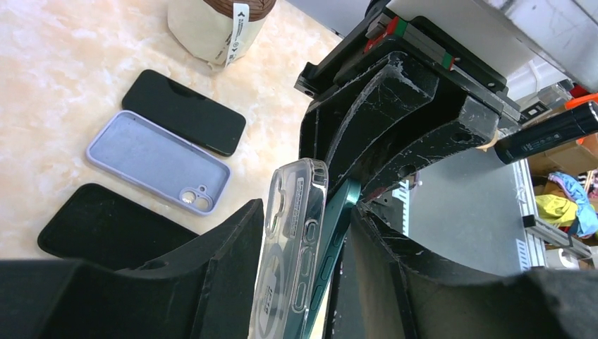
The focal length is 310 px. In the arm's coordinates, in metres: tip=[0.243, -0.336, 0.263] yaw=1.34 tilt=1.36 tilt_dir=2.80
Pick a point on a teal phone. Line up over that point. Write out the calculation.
Teal phone: pixel (337, 212)
Where the gripper would land: (303, 209)
Error right in the image: about 0.016 m
Error up in the image: about 0.000 m
Image right, in the arm's axes = (cos(yaw), sin(yaw)) = (cos(1.34), sin(1.34)) = (0.229, 0.973)
Image up, in the arm's axes = (-sin(yaw), cos(yaw)) = (-0.973, 0.229)
Move = error right * image right + error up * image up = 0.016 * (0.229, 0.973) + 0.000 * (-0.973, 0.229) = (0.004, 0.016) m
New position = tip + move = (0.243, -0.336) + (0.004, 0.016) = (0.247, -0.320) m
Distance to move = sqrt(0.004^2 + 0.016^2) = 0.016 m
Lined up to begin with (within 0.02 m)? 0.016 < 0.02, so yes
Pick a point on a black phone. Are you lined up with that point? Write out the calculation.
Black phone: pixel (167, 102)
Where the gripper would land: (303, 209)
Error right in the image: about -0.079 m
Error up in the image: about 0.202 m
Image right, in the arm's axes = (cos(yaw), sin(yaw)) = (cos(1.34), sin(1.34)) = (0.229, 0.973)
Image up, in the arm's axes = (-sin(yaw), cos(yaw)) = (-0.973, 0.229)
Move = error right * image right + error up * image up = -0.079 * (0.229, 0.973) + 0.202 * (-0.973, 0.229) = (-0.215, -0.031) m
New position = tip + move = (0.243, -0.336) + (-0.215, -0.031) = (0.028, -0.367) m
Distance to move = sqrt((-0.215)^2 + (-0.031)^2) = 0.217 m
Lined up (within 0.02 m)? 0.217 >= 0.02, so no
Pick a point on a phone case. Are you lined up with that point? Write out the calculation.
Phone case: pixel (133, 150)
Where the gripper would land: (303, 209)
Error right in the image: about -0.102 m
Error up in the image: about 0.128 m
Image right, in the arm's axes = (cos(yaw), sin(yaw)) = (cos(1.34), sin(1.34)) = (0.229, 0.973)
Image up, in the arm's axes = (-sin(yaw), cos(yaw)) = (-0.973, 0.229)
Move = error right * image right + error up * image up = -0.102 * (0.229, 0.973) + 0.128 * (-0.973, 0.229) = (-0.148, -0.070) m
New position = tip + move = (0.243, -0.336) + (-0.148, -0.070) = (0.095, -0.406) m
Distance to move = sqrt((-0.148)^2 + (-0.070)^2) = 0.164 m
Lined up (within 0.02 m)? 0.164 >= 0.02, so no
